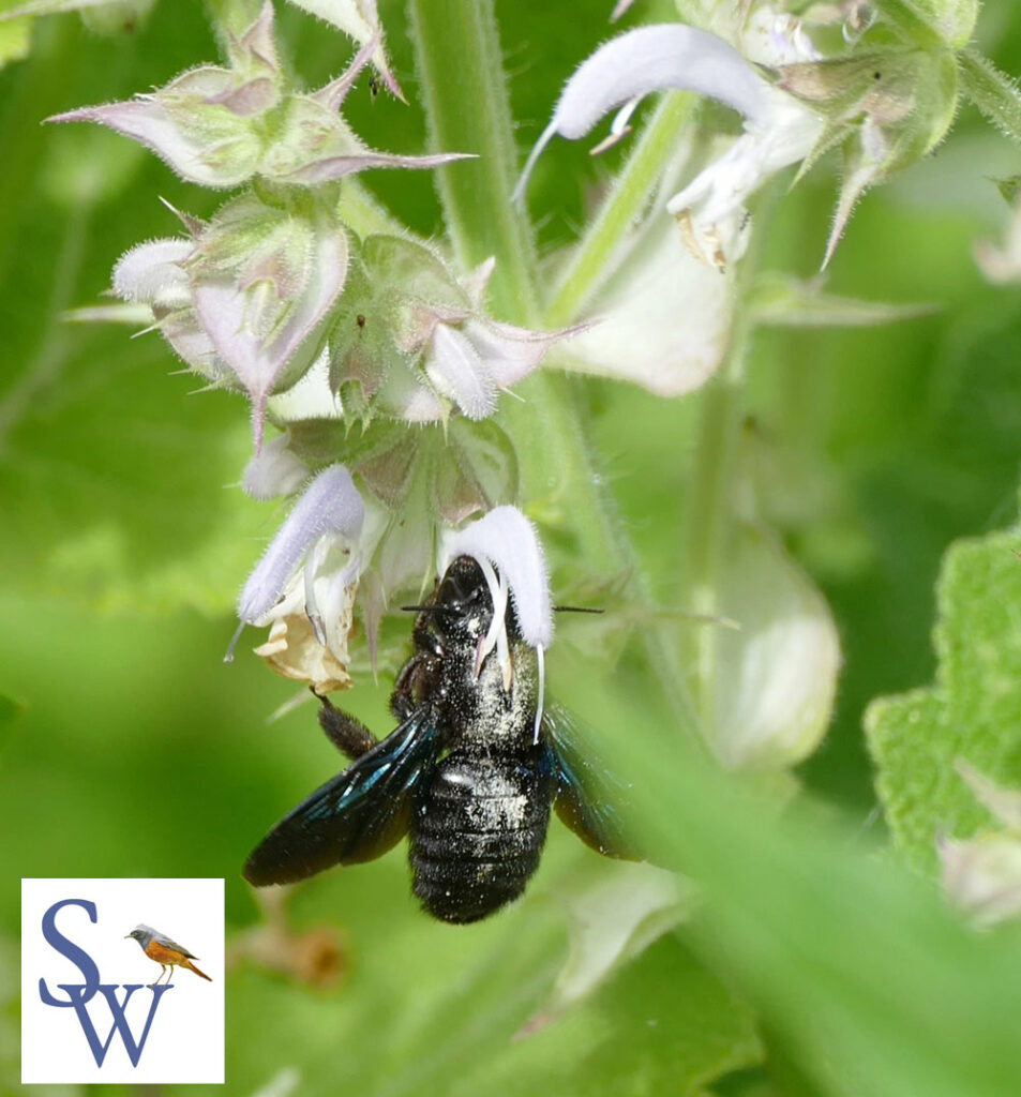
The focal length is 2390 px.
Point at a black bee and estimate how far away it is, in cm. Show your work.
Location: (452, 770)
Endpoints: (261, 885), (538, 675)
Span in pixels = √((538 − 261)² + (885 − 675)²) = 348 px
Physical span ≈ 2.3 cm
Distance from the camera = focal length × physical span ÷ span in pixels = 2390 × 2.3 ÷ 348 = 15.8 cm
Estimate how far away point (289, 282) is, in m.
0.133
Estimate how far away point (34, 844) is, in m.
0.226
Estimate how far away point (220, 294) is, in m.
0.134
